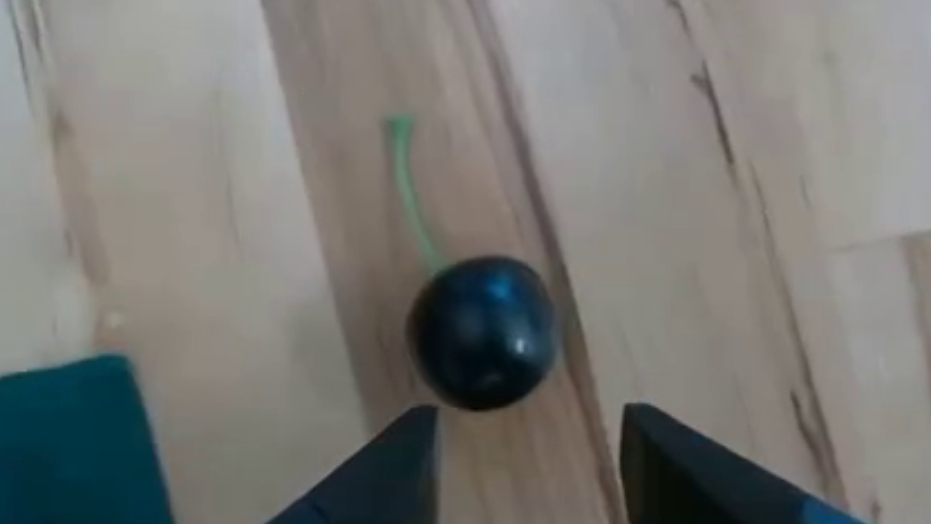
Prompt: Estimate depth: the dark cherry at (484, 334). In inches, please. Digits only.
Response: 4.6

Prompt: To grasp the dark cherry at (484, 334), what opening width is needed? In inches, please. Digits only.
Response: 0.9

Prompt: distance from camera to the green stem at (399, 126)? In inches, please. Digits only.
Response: 5.3

